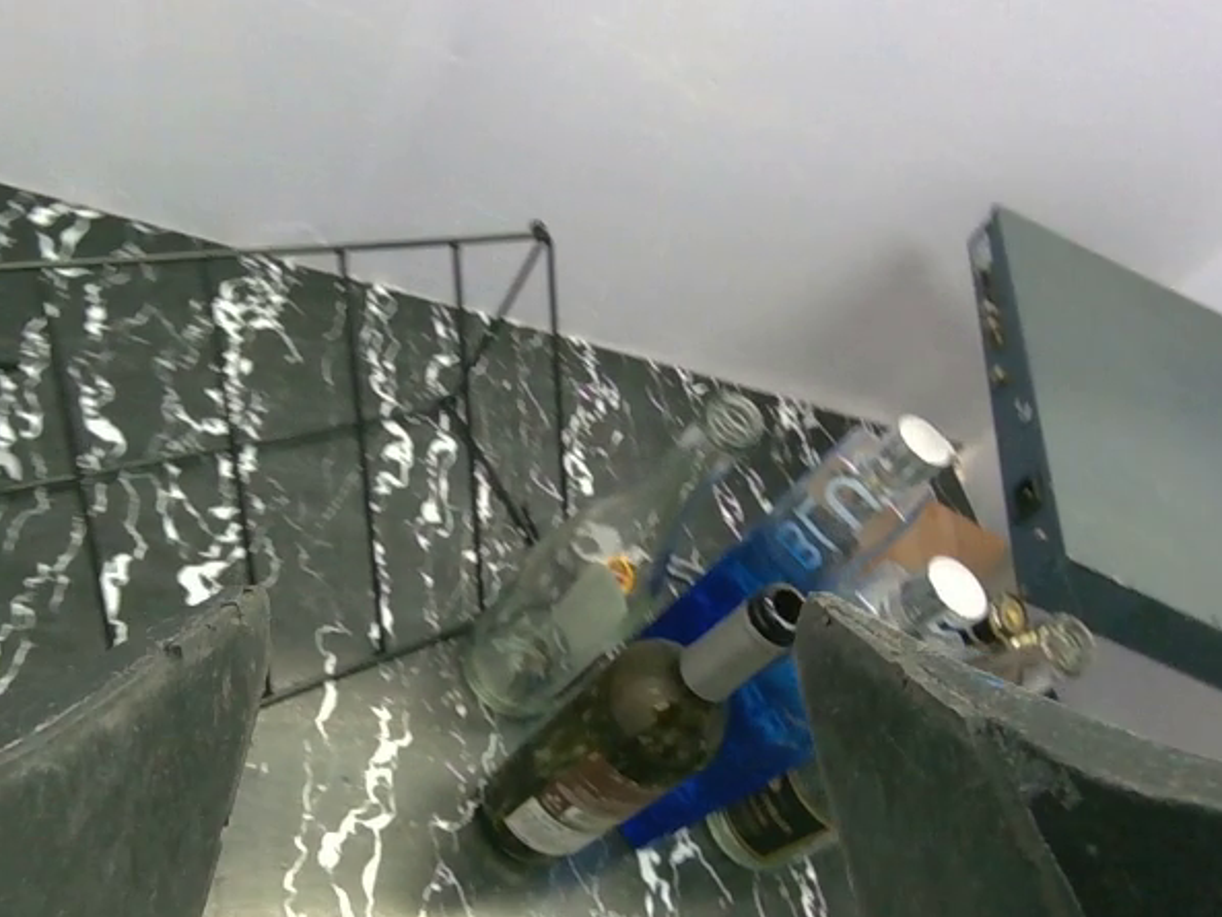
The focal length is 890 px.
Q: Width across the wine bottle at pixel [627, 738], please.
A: 0.067 metres
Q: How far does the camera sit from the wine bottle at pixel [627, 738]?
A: 0.448 metres
